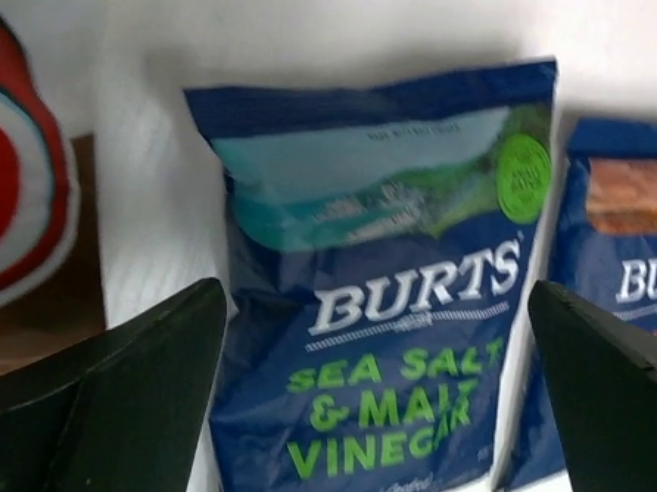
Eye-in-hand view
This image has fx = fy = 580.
> Q: how far are the fingertips from the bag at pixel 383,206? Give it in millimetres. No need to be exact. Tell me briefly.
Looks like 30mm.
